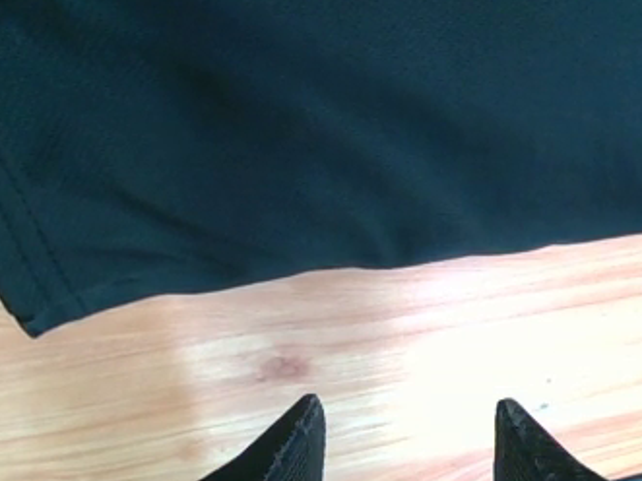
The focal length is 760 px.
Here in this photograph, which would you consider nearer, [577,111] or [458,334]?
[577,111]

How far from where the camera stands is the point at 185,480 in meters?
0.277

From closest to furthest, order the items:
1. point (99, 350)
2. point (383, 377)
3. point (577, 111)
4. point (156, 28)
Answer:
1. point (156, 28)
2. point (577, 111)
3. point (99, 350)
4. point (383, 377)

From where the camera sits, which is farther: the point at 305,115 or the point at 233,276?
the point at 233,276

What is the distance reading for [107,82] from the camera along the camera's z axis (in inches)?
7.25

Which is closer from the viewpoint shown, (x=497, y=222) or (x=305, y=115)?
(x=305, y=115)

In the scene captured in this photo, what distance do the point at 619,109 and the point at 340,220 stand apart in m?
0.083

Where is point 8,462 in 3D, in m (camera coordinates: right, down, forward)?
(-0.103, 0.074, 0.257)

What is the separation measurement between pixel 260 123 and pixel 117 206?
1.72 inches

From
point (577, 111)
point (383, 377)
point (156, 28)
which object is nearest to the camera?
point (156, 28)

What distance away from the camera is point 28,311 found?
212 millimetres

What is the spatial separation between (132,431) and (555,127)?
167 mm

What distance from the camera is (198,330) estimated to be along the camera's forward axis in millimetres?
236

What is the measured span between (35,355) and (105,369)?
0.020 m

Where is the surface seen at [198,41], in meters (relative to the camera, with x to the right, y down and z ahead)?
(-0.027, -0.045, 0.181)

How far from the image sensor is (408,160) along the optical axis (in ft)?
0.669

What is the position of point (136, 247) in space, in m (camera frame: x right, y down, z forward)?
(-0.049, 0.002, 0.211)

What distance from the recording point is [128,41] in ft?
0.588

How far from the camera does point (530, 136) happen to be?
205 mm

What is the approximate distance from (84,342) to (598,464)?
22.0cm

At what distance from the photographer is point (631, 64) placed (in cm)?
19.6

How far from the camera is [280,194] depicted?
0.206 m

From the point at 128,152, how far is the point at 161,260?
0.033 m
